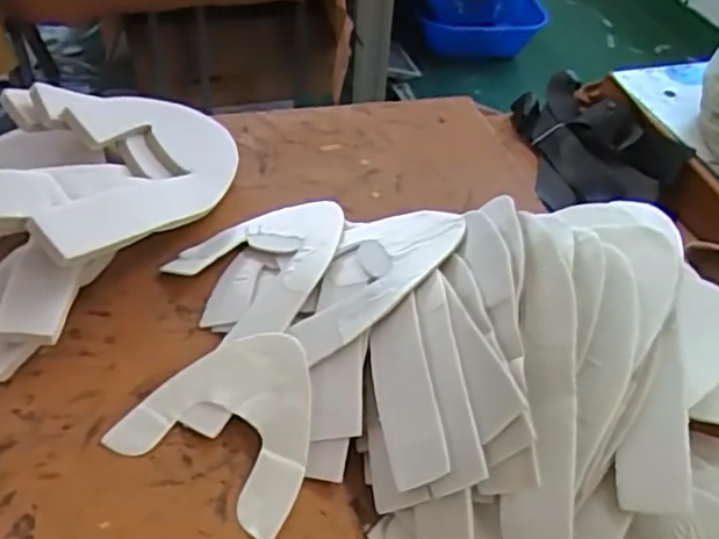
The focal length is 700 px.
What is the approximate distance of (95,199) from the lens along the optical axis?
74.1 cm

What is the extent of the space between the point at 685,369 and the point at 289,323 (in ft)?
1.26

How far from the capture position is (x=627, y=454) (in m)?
0.55

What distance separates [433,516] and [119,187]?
47.3 centimetres

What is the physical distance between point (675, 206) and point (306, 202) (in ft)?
1.65

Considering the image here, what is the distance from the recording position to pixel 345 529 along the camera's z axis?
24.08 inches

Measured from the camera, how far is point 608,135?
3.297 feet

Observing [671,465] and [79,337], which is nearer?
[671,465]

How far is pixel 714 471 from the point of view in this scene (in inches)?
23.33

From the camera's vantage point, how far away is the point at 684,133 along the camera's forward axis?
998 millimetres

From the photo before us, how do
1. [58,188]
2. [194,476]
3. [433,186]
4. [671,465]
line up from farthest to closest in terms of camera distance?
[433,186] > [58,188] > [194,476] > [671,465]

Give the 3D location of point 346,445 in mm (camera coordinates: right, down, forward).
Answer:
(-11, 160, 637)

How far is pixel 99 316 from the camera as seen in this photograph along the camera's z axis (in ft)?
2.48

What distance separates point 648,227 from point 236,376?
0.42 m

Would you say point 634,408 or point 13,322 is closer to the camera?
point 634,408

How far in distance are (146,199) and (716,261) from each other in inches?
26.03

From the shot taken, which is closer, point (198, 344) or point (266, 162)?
point (198, 344)

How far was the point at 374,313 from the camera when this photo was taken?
66.5 centimetres

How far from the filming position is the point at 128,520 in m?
0.61

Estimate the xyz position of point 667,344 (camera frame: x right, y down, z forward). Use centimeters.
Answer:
(26.4, 6.4, 58.1)

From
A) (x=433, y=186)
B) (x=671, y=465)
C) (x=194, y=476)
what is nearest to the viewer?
(x=671, y=465)

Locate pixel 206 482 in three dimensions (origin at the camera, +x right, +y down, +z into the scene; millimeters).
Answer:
(-136, 191, 639)

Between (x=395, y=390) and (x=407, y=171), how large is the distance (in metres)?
0.41
